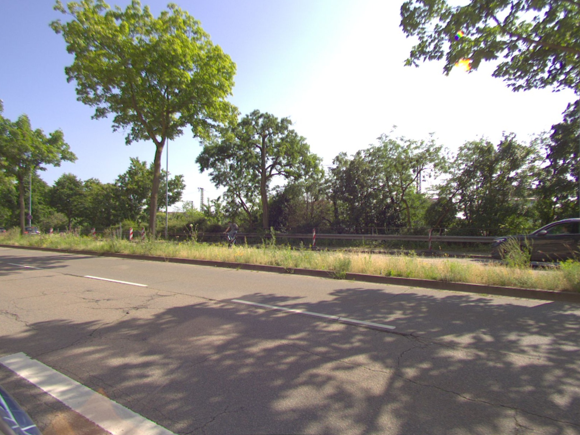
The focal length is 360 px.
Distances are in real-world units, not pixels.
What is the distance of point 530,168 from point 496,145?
8.03 ft

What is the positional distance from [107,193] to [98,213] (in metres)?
2.84

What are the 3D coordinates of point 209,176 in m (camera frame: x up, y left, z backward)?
(3.51, 7.05, -31.53)

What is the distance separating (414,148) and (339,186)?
6.67 meters

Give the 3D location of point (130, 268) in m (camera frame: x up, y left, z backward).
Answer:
(-1.57, 5.03, -11.39)

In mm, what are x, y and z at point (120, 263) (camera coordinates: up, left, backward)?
(-1602, 6057, -12872)

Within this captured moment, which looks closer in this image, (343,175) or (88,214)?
(343,175)

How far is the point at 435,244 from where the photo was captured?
2066 centimetres

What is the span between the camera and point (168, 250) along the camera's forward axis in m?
14.0

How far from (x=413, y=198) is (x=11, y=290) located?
2165 centimetres

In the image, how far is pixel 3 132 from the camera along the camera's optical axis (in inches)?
985

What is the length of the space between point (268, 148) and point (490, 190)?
14074 mm

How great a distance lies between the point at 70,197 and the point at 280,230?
1348 inches

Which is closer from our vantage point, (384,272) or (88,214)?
(384,272)

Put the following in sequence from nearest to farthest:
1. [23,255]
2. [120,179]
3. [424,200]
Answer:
[23,255], [424,200], [120,179]

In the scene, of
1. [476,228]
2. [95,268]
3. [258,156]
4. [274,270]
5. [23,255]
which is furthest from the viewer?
[258,156]

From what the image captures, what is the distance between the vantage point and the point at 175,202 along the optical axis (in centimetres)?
3924

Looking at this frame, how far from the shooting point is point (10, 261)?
578 inches

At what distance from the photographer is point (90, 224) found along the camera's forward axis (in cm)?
4678

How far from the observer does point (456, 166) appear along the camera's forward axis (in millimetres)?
22403

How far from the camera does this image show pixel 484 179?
22239mm

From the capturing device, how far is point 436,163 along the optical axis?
78.2 ft

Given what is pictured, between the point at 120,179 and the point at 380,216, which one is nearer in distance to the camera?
the point at 380,216
